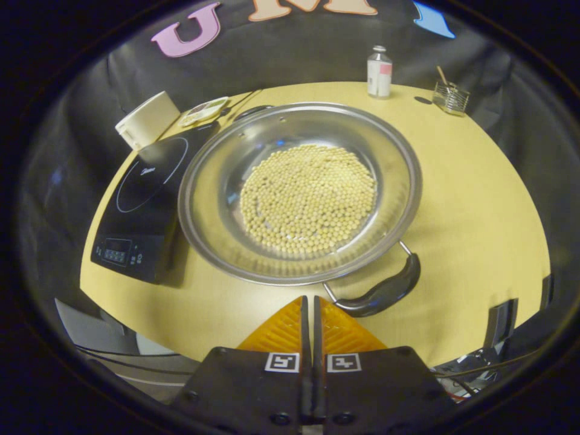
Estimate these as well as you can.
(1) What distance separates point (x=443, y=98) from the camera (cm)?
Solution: 29.8 cm
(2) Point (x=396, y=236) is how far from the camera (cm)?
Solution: 14.5 cm
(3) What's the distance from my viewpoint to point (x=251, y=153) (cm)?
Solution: 28.8 cm
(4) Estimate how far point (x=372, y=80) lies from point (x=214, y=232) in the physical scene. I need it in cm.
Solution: 51.2 cm
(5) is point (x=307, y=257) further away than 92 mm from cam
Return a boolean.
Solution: true
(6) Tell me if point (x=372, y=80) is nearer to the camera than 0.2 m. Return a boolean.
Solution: false
